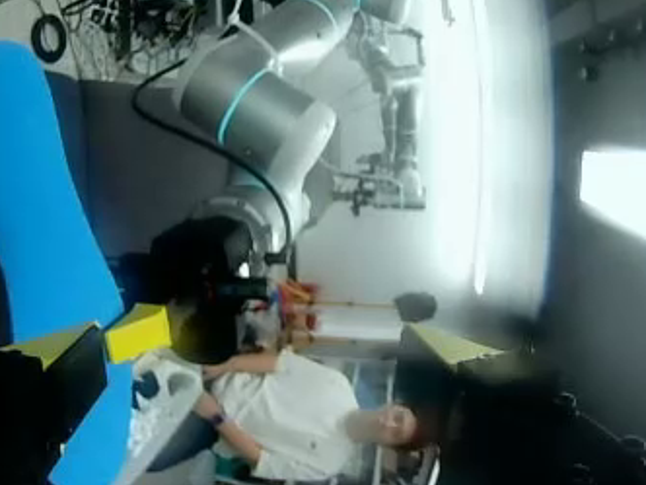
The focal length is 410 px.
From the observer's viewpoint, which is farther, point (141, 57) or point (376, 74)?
point (141, 57)

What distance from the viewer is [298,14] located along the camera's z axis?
46.7 centimetres

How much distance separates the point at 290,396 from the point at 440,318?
3845 mm

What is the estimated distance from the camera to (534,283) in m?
4.677

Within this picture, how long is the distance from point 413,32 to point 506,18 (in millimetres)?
1558

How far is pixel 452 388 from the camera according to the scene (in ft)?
0.275

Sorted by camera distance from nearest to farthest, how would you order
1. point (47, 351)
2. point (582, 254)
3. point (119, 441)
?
point (47, 351)
point (119, 441)
point (582, 254)

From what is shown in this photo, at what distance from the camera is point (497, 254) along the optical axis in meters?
4.685

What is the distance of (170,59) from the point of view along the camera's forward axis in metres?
1.975

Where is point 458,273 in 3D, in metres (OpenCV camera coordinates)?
(1.655, 0.412, 4.847)

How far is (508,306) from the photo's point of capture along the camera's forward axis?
4827mm

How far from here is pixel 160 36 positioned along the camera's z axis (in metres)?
1.822

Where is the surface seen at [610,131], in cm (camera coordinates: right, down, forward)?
(254.5, -81.8, 284.6)

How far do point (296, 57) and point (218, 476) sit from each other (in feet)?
11.386

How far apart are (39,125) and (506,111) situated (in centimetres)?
479.7

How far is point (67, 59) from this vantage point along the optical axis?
50.06 inches

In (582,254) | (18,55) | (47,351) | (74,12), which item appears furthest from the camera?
(582,254)

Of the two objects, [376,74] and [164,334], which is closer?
[164,334]

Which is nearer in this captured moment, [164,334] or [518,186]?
[164,334]

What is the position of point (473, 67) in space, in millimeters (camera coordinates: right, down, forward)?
(1804, -1920, 4209)

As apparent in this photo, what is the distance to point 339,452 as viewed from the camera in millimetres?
1390

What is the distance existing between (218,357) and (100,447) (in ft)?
0.441

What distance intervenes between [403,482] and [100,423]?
3.645m
